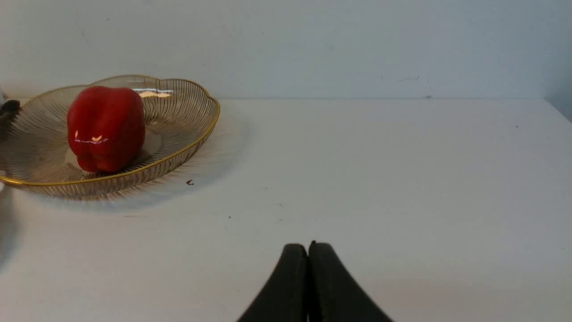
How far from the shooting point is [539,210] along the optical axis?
14.40 inches

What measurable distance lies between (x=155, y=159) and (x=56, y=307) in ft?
0.616

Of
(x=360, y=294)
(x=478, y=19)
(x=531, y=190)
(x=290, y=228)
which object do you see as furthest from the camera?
(x=478, y=19)

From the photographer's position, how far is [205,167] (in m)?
0.437

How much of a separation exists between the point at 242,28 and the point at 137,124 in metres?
0.199

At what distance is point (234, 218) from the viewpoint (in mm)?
367

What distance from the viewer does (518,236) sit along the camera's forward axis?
1.111 feet

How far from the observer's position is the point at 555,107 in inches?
22.47

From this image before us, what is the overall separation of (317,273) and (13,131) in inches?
19.03

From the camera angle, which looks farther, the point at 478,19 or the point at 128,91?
the point at 478,19

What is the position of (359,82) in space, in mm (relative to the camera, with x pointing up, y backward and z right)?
(120, -566, 91)

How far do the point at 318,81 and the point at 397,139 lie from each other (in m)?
0.156

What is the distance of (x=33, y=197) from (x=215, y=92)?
27.2 centimetres

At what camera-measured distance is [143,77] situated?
0.540 m

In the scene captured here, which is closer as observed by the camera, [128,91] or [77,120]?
[77,120]

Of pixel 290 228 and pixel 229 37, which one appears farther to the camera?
pixel 229 37

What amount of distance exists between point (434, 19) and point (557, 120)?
0.645ft

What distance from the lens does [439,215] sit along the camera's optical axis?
1.185ft

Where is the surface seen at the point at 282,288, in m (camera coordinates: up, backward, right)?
(-0.026, -0.088, -0.003)

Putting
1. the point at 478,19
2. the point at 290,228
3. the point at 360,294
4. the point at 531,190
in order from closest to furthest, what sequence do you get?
1. the point at 360,294
2. the point at 290,228
3. the point at 531,190
4. the point at 478,19

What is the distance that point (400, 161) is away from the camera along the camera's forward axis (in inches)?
17.15

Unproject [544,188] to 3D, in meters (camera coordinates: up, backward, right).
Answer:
(-0.019, -0.393, 0.241)

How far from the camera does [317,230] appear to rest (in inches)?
13.82
